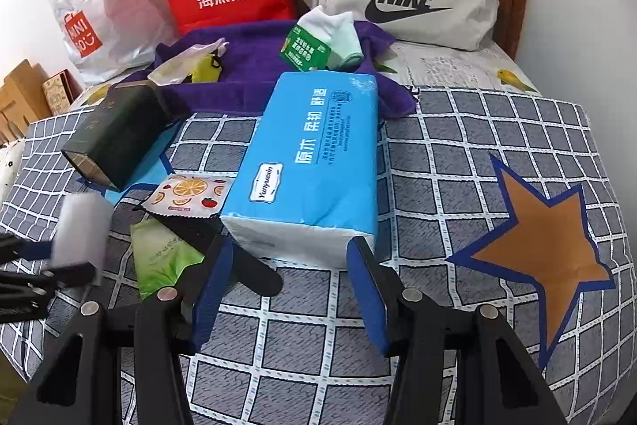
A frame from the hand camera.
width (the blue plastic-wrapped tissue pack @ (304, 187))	83mm.
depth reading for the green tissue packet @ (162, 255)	172mm.
